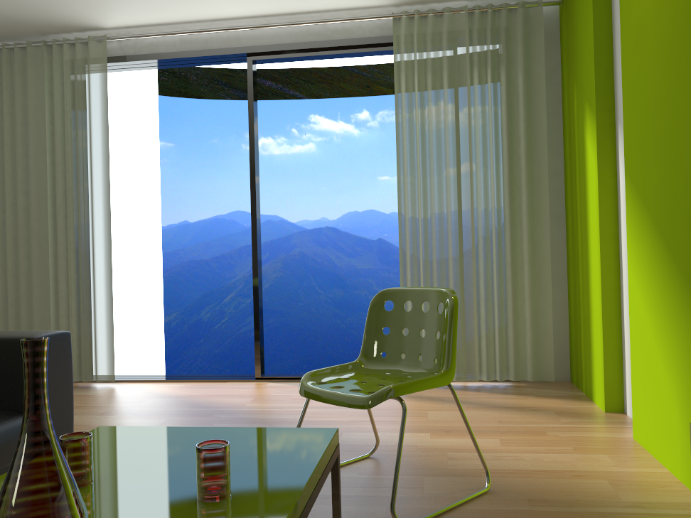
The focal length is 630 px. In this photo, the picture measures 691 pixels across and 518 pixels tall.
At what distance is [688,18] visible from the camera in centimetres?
219

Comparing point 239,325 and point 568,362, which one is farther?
point 239,325

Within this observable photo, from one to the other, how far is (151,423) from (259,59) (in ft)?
8.89

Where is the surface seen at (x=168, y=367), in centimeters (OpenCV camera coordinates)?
(-291, 177, 1038)

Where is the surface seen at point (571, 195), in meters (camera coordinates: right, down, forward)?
(1.49, -0.42, 4.13)

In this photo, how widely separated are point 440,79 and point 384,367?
2490mm

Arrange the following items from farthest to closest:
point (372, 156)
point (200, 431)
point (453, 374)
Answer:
point (372, 156) → point (453, 374) → point (200, 431)

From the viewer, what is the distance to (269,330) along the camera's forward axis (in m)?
10.8

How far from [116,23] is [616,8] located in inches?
132

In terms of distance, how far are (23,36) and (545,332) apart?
4.39 metres

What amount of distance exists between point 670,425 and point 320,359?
8.60 m

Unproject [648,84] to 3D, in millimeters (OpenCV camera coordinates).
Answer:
(1261, -727, 2607)

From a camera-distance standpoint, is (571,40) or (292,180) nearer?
(571,40)

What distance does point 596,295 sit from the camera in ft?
11.7

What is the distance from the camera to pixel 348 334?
1081 centimetres

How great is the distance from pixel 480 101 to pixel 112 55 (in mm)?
2794

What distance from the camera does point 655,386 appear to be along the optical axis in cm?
264

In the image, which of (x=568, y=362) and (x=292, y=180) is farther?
(x=292, y=180)

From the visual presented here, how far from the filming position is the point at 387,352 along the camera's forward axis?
2622 millimetres

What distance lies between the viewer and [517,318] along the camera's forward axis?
168 inches

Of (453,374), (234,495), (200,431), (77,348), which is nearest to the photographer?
(234,495)

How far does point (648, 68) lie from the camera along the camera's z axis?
8.54ft

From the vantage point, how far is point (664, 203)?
247 cm
